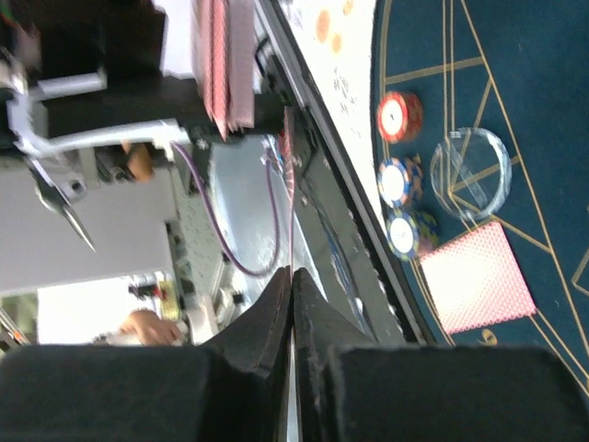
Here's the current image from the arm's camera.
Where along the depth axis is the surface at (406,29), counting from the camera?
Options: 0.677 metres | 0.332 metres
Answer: 0.332 metres
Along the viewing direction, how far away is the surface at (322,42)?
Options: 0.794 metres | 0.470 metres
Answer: 0.470 metres
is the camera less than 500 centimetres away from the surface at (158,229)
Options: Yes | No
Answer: Yes
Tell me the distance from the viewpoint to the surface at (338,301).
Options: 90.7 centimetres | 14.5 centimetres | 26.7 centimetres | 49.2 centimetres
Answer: 49.2 centimetres
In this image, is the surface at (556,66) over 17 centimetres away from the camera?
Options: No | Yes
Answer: Yes
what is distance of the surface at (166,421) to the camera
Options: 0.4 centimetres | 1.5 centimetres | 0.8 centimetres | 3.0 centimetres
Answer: 3.0 centimetres
